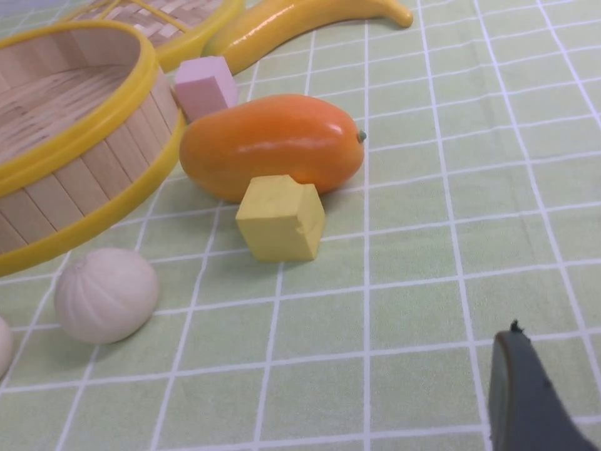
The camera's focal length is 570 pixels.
Depth to the spot at pixel column 77, row 202, please. Use mm. No need to be exact.
Answer: 369
What is the distance between the camera and the spot at pixel column 14, row 264 in mm? No need to be exact.
Answer: 376
Work out how far the spot at pixel column 71, row 203 is from the camera's viewpoint. Use mm. No need to be exact.
Answer: 366
